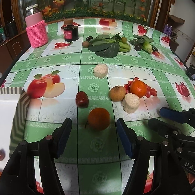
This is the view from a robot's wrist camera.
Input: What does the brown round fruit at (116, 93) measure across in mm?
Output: 28
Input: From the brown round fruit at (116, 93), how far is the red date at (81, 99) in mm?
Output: 56
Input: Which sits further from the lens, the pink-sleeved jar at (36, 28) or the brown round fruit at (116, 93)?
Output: pink-sleeved jar
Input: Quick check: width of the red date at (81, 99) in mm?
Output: 21
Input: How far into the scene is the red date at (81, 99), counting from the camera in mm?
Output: 141
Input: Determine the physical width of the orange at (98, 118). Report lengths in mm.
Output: 30
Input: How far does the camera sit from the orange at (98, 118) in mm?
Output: 115
